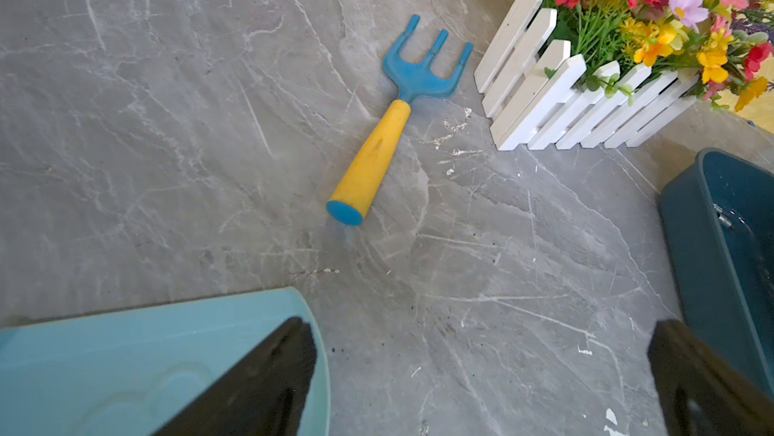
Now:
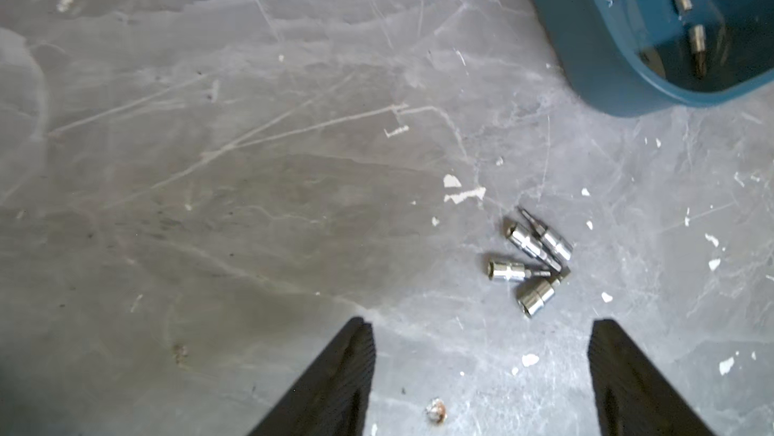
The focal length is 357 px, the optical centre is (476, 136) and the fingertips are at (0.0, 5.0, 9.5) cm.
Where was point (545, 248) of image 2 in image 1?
out of view
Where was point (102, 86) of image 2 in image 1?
[449, 223]
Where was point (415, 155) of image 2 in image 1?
[592, 378]
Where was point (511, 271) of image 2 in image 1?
out of view
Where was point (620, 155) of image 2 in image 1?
out of view
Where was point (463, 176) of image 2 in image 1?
[619, 417]
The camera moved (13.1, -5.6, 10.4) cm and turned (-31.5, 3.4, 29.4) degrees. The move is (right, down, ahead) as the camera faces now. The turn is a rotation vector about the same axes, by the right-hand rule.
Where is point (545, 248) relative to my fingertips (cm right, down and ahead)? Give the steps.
In image 1: out of view, so can't triangulate
Depth by eye ≈ 19.4 cm
Right of the camera ≈ 3.8 cm
Down from the camera ≈ 5.7 cm
Offset = (right, down, depth) - fingertips = (3.8, 5.7, 19.4) - (0.0, 5.0, 9.5) = (3.8, 0.7, 9.9) cm
Between the fingers? no
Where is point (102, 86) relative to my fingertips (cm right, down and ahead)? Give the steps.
In image 1: (449, 223)
Lens distortion: small
Corrected for the turn = (449, 223) rotated by (31.5, -3.4, -29.4) degrees = (424, 38)
Shift in x = 424 - 102 = 322 px
Pixels from centre = 424 - 476 = -52 px
Depth = (focal length × move right - pixels from centre × move ahead) / shift = (357 × 13.1 - (-52) × 10.4) / 322 = (4676.7 - (-540.8)) / 322 = 5217.5 / 322 = 16.2 cm
Right of the camera ≈ -17.1 cm
Down from the camera ≈ -2.1 cm
Offset = (right, down, depth) - fingertips = (-17.1, -2.1, 16.2) - (0.0, 5.0, 9.5) = (-17.1, -7.1, 6.7) cm
Between the fingers? no
